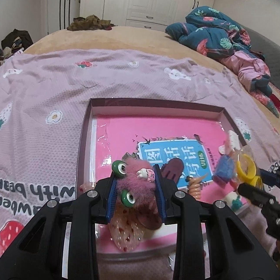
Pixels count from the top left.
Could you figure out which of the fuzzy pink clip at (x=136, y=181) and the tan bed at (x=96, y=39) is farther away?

the tan bed

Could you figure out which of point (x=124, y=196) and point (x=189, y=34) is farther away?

point (x=189, y=34)

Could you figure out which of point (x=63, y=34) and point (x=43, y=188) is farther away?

point (x=63, y=34)

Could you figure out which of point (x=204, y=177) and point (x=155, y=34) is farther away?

point (x=155, y=34)

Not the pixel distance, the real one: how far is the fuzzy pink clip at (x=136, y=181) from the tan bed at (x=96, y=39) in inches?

approx. 32.0 inches

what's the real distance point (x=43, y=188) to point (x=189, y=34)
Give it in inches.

approx. 47.0 inches

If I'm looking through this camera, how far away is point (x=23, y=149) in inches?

approx. 6.1 inches

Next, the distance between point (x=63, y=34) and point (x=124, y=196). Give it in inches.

approx. 46.6 inches

